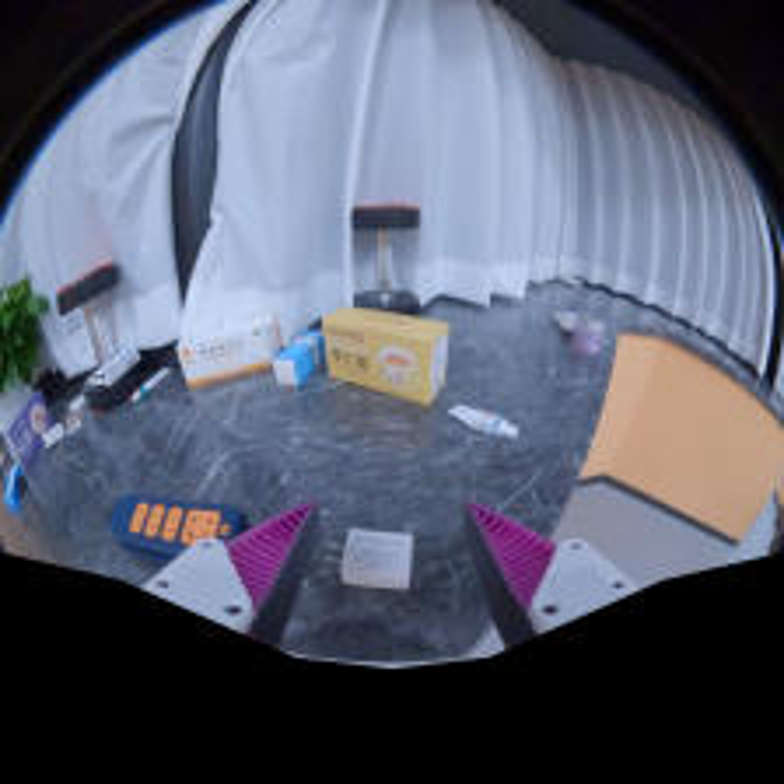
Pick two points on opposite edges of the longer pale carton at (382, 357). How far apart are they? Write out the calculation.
Physical size ≈ 10.4 cm
Edges: (378, 390), (389, 317)
Size in the image = √((389 - 378)² + (390 - 317)²) = 74 px
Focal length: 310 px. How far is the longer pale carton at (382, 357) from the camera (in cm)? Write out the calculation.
Depth = focal length × physical size / size in the image = 310 × 10.4 / 74 = 43.6 cm
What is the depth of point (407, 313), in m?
0.669
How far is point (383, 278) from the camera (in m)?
0.662
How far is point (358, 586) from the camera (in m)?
0.209
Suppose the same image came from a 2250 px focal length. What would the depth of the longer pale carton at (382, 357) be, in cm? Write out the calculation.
Depth = focal length × physical size / size in the image = 2250 × 10.4 / 74 = 316.2 cm
